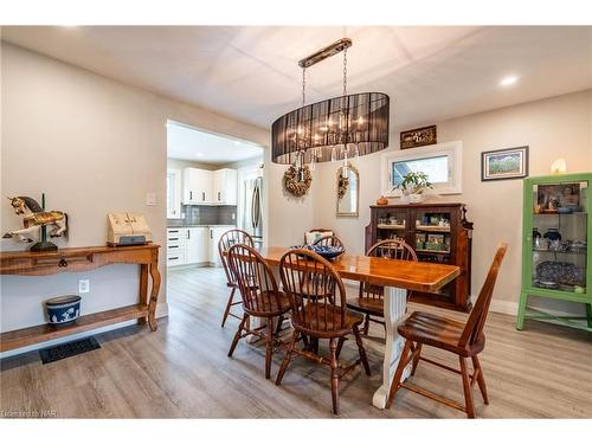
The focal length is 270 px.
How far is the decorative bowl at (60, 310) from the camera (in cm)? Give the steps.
Opposite edges: (44, 308), (81, 308)
Actual span ≈ 30.5 cm
Span in pixels = 81 - 44 = 37 px
Depth = focal length × actual span / span in pixels = 270 × 30.5 / 37 = 222.6 cm
